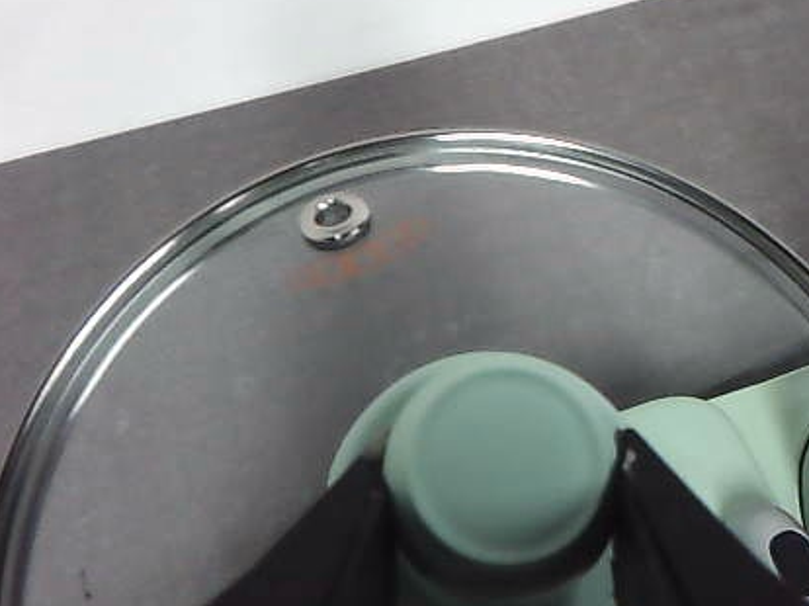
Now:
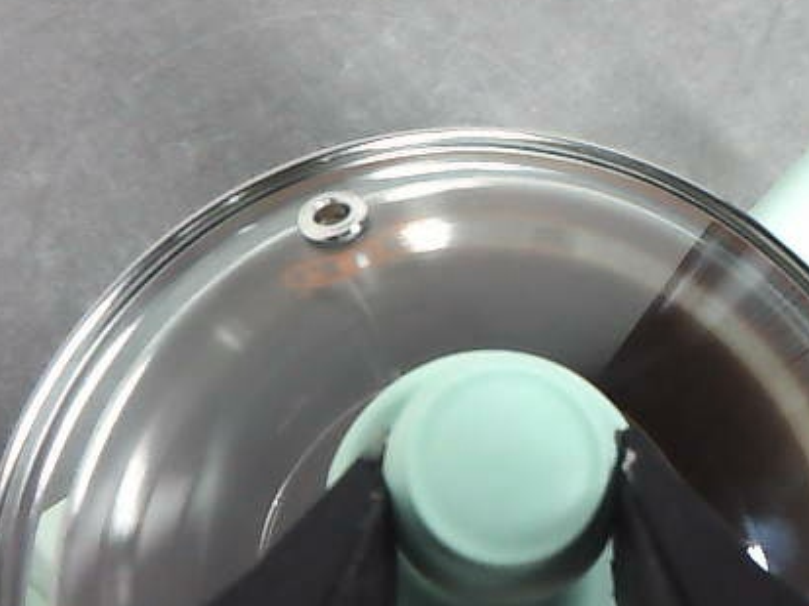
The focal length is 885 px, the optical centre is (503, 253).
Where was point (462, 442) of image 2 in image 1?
moved
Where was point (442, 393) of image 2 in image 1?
moved
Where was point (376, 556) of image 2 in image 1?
on the gripper
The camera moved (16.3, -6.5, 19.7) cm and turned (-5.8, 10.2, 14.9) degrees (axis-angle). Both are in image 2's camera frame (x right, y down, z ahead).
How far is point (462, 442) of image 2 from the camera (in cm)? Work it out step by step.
In image 1: it moved, so can't triangulate
Depth ≈ 11.2 cm
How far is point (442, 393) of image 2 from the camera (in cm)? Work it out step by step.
In image 1: it moved, so can't triangulate
Depth ≈ 11.5 cm
